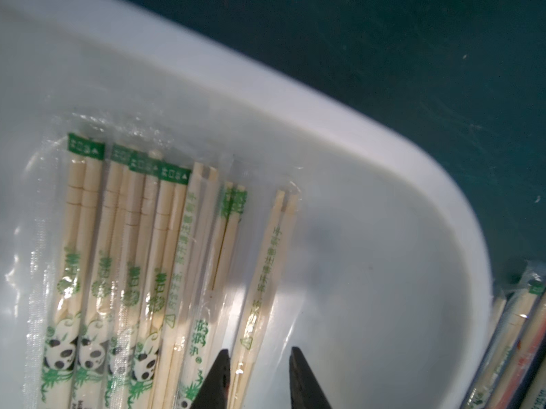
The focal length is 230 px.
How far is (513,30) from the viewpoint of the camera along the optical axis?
0.108 m

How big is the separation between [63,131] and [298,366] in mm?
119

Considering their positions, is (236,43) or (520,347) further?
(520,347)

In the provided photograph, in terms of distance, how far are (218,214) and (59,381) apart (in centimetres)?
10.7

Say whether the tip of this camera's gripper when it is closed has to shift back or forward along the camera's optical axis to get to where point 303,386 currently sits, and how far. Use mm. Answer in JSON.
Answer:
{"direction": "back", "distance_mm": 26}

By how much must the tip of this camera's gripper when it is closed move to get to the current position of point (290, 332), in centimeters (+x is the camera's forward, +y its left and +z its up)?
(2.9, -1.4, -1.0)

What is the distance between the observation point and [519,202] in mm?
128

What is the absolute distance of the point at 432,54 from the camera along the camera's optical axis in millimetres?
104

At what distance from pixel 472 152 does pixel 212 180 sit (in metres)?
0.124

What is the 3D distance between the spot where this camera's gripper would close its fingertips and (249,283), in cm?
2.6

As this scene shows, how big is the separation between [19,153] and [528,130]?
0.224m

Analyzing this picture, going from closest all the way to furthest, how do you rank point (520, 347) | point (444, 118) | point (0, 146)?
point (0, 146) → point (444, 118) → point (520, 347)

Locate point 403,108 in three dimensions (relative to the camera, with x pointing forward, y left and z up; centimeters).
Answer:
(10.6, -5.7, 3.9)

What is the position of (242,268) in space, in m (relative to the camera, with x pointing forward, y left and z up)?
(0.108, 0.015, -0.029)

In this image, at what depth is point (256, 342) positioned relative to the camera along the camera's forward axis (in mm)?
118

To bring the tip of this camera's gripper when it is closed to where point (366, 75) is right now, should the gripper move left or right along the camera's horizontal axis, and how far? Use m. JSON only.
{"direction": "right", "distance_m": 0.044}

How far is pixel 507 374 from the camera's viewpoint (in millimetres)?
155

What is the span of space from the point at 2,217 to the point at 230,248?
9.3 cm

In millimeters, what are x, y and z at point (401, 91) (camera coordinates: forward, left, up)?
(105, -55, 46)

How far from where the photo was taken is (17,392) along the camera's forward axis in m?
0.101

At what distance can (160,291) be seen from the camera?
0.332 feet

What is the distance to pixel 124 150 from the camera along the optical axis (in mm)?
90

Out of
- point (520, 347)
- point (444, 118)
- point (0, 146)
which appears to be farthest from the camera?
point (520, 347)

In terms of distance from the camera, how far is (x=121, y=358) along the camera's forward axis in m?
0.102

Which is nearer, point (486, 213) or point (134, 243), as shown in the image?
point (134, 243)

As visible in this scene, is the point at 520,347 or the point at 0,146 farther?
the point at 520,347
